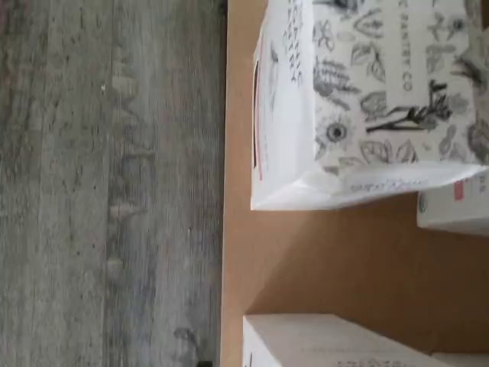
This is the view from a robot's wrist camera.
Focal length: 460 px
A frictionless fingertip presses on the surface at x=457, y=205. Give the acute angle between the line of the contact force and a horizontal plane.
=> 3°.
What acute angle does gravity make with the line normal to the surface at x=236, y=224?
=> 5°.
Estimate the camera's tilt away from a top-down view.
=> 11°.
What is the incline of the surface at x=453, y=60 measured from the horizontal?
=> 5°.
